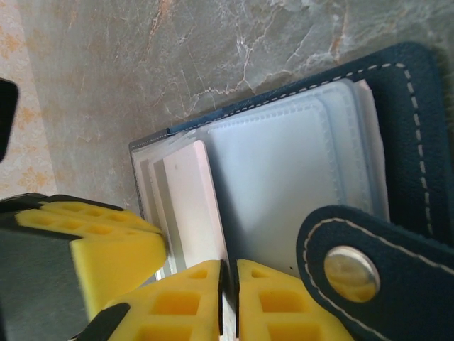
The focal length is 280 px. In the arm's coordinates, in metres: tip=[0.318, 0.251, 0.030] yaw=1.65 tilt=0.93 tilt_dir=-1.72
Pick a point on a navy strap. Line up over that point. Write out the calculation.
Navy strap: at (397, 241)
Spot straight below the gripper: (231, 272)
Offset right in the picture ≈ 0.049 m
Offset up in the picture ≈ 0.035 m
Picture right, in the arm's axes = (cos(yaw), sin(yaw)) = (cos(1.65), sin(1.65)) = (-0.079, 0.997)
Picture up, in the arm's axes = (-sin(yaw), cos(yaw)) = (-0.997, -0.079)
Move = offset right × picture right + offset up × picture up = 0.049 × (-0.079, 0.997) + 0.035 × (-0.997, -0.079) = (-0.039, 0.046) m
Goal = tip + move = (0.318, 0.251) + (-0.039, 0.046) = (0.279, 0.297) m
Length of the move = √((-0.039)² + 0.046²) = 0.060 m
Lined up already (within 0.02 m)? 0.060 ≥ 0.02, so no
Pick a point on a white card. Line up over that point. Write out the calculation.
White card: at (191, 206)
Spot straight below the gripper: (231, 272)
Offset right in the picture ≈ -0.023 m
Offset up in the picture ≈ 0.017 m
Picture right, in the arm's axes = (cos(yaw), sin(yaw)) = (cos(1.65), sin(1.65)) = (-0.079, 0.997)
Picture up, in the arm's axes = (-sin(yaw), cos(yaw)) = (-0.997, -0.079)
Move = offset right × picture right + offset up × picture up = -0.023 × (-0.079, 0.997) + 0.017 × (-0.997, -0.079) = (-0.015, -0.024) m
Goal = tip + move = (0.318, 0.251) + (-0.015, -0.024) = (0.303, 0.227) m
Length of the move = √((-0.015)² + (-0.024)²) = 0.028 m
Lined up already (within 0.02 m)? 0.028 ≥ 0.02, so no
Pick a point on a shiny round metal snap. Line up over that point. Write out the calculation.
Shiny round metal snap: at (351, 273)
Spot straight below the gripper: (231, 272)
Offset right in the picture ≈ 0.043 m
Offset up in the picture ≈ 0.028 m
Picture right, in the arm's axes = (cos(yaw), sin(yaw)) = (cos(1.65), sin(1.65)) = (-0.079, 0.997)
Picture up, in the arm's axes = (-sin(yaw), cos(yaw)) = (-0.997, -0.079)
Move = offset right × picture right + offset up × picture up = 0.043 × (-0.079, 0.997) + 0.028 × (-0.997, -0.079) = (-0.031, 0.041) m
Goal = tip + move = (0.318, 0.251) + (-0.031, 0.041) = (0.287, 0.292) m
Length of the move = √((-0.031)² + 0.041²) = 0.051 m
Lined up already (within 0.02 m)? 0.051 ≥ 0.02, so no
